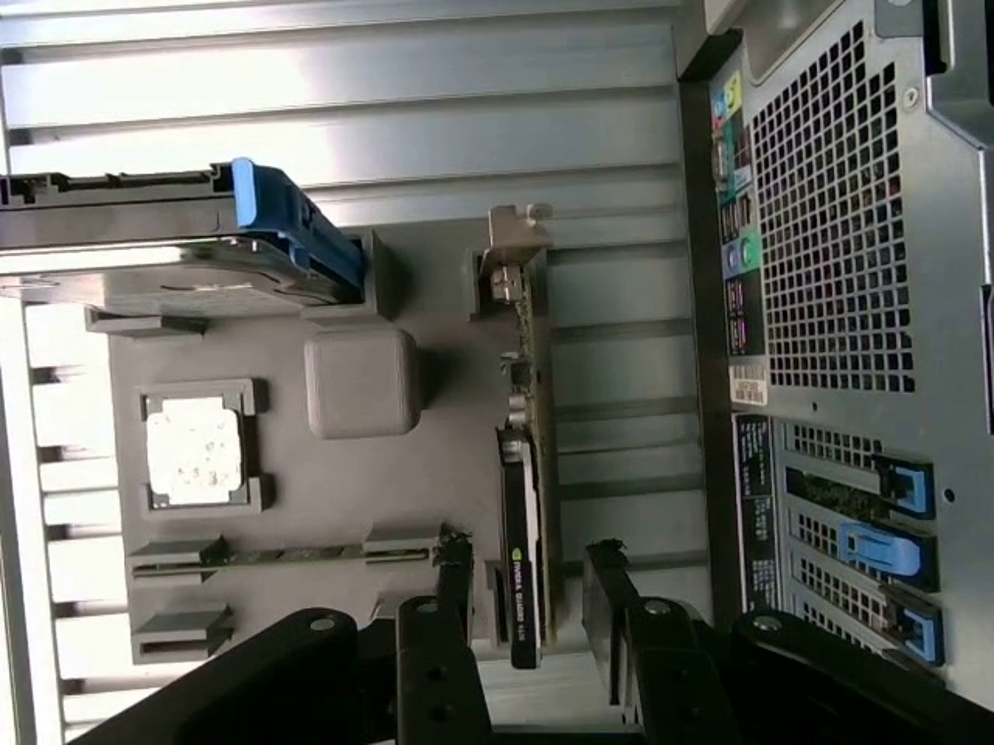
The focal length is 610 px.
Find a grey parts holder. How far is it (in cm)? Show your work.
Position in the image: (229, 435)
Edges: (200, 382), (208, 517)
Apparent span = sqrt((208 - 200)**2 + (517 - 382)**2) = 135 px
True span ~ 6.4 cm
Depth = focal length * true span / apparent span = 610 * 6.4 / 135 = 28.9 cm
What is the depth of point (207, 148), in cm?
30.5
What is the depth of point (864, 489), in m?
0.209
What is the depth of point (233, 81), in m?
0.304
